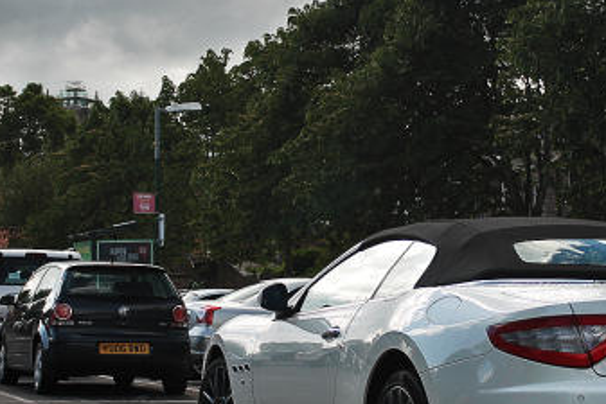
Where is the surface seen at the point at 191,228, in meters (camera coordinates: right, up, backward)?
(-4.68, -1.13, -58.74)

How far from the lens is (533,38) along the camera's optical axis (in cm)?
3484

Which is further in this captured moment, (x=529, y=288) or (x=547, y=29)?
(x=547, y=29)

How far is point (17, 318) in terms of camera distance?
1810 cm

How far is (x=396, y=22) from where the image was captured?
4002 cm

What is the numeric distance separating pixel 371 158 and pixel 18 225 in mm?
38074

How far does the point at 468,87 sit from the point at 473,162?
7.20 ft

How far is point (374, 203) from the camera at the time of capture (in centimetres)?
4077

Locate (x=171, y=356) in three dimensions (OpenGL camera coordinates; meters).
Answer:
(-1.60, -1.89, -17.11)

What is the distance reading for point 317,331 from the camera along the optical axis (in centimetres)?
754

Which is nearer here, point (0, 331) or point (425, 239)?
point (425, 239)

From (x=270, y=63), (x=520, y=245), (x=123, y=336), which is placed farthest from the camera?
(x=270, y=63)

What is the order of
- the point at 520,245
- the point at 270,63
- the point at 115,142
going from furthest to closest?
the point at 115,142
the point at 270,63
the point at 520,245

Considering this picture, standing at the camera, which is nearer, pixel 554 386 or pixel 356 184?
pixel 554 386

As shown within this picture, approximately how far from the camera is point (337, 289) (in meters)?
7.72

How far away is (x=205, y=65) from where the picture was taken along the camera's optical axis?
64.1m

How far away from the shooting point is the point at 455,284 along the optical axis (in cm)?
649

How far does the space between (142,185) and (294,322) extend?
55.8 metres

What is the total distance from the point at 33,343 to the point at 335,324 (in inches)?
418

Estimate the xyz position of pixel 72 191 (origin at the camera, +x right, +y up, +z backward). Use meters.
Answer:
(-10.74, 0.50, -65.43)

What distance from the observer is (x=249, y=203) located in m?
47.0

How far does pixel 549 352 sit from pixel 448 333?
21.2 inches

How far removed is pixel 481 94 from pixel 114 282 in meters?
24.9
